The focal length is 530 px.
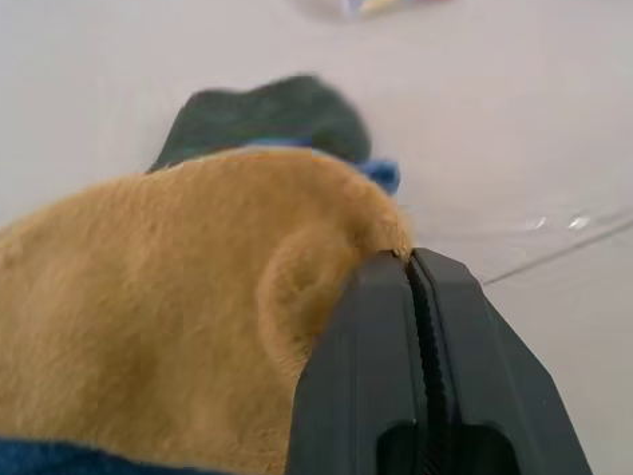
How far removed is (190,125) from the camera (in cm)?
26.3

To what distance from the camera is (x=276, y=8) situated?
0.387m

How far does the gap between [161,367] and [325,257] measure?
0.042 meters

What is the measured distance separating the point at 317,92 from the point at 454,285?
0.671 ft

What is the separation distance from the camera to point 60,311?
0.115m

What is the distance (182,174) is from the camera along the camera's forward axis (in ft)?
0.389

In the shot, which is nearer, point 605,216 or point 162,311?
point 162,311

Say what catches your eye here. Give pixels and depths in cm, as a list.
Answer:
- mustard-yellow sock (154, 305): 11.2 cm

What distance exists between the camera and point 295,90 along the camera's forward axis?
0.879ft

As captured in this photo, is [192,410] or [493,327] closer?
[493,327]

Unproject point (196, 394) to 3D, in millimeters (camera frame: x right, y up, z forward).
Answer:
(-24, -31, 107)

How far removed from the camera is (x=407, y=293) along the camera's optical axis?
0.254 ft

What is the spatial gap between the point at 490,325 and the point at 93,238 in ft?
0.302

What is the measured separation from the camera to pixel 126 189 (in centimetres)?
12.7

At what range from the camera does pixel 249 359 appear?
10.2cm

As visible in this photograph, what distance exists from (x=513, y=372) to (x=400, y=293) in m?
0.019

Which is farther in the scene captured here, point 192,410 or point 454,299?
point 192,410

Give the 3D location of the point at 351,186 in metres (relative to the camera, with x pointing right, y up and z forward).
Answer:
(0.007, 0.010, 0.102)
